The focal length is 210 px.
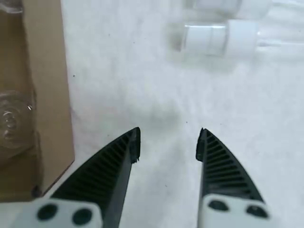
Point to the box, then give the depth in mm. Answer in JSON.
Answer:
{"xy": [47, 94], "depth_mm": 101}

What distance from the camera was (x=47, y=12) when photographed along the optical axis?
106 millimetres

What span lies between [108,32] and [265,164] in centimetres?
13.6

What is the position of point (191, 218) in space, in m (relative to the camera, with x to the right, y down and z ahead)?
(0.024, 0.073, 0.151)

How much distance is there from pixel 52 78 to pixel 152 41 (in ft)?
0.209

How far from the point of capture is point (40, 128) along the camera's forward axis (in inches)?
3.63

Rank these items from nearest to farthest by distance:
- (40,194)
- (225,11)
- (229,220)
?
(229,220) → (40,194) → (225,11)

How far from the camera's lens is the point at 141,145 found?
144mm

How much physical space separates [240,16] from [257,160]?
94 mm

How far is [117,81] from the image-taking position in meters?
0.138

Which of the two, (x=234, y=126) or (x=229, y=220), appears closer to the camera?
(x=229, y=220)

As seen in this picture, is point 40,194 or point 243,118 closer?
point 40,194

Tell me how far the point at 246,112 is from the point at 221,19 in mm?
62

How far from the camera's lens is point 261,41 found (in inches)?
5.38

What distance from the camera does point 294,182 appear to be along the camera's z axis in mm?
150

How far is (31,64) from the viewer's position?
0.286 feet

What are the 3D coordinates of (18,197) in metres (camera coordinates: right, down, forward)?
(-0.059, 0.036, 0.091)

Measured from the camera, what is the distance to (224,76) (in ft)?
0.459
